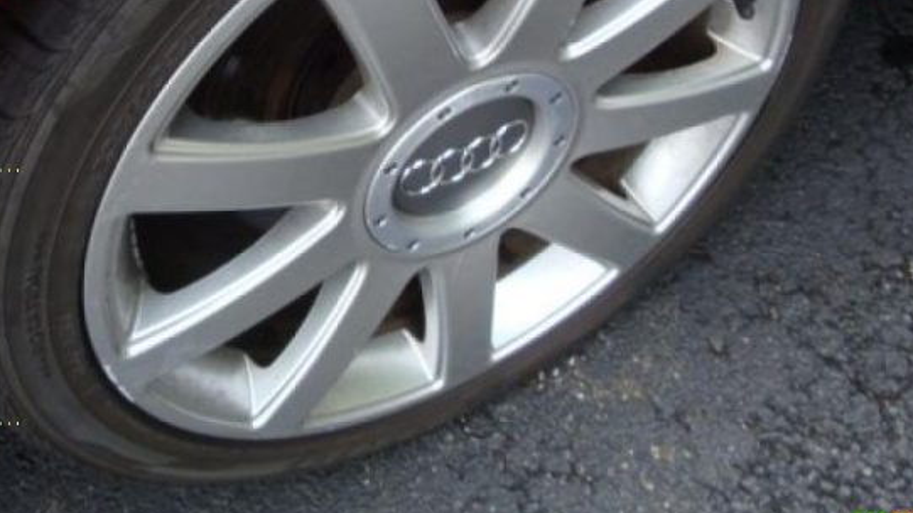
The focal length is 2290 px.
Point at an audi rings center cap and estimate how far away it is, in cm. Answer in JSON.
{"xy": [470, 164], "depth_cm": 141.6}
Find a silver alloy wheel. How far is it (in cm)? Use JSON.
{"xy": [454, 137], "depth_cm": 138.8}
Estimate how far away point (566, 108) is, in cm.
142.2
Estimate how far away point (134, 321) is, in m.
1.37
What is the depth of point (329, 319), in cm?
145.0
